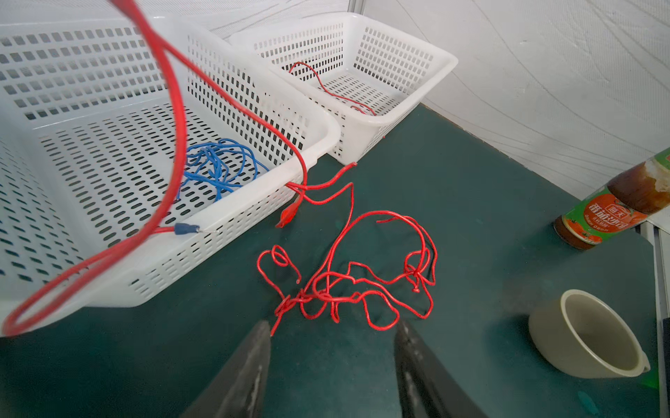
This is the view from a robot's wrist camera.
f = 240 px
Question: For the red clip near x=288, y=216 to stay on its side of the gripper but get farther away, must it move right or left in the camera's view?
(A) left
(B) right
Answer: (A) left

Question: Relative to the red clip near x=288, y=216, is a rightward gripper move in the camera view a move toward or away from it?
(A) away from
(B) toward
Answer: (A) away from

